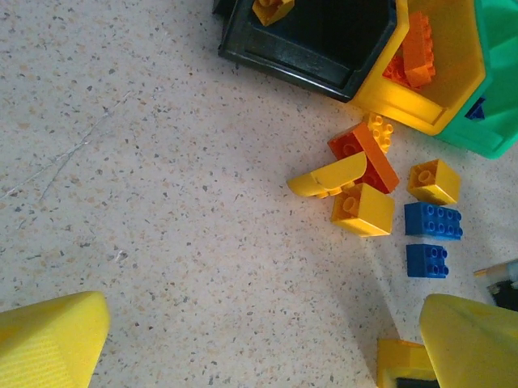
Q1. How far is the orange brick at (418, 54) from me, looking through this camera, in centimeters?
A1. 30.0

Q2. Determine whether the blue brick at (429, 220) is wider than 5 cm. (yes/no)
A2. no

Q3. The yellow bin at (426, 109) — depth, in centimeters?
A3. 29.9

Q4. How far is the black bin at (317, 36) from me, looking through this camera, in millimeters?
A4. 298

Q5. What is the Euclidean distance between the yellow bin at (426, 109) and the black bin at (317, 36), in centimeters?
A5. 12.6

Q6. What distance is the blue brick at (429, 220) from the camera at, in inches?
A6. 12.1

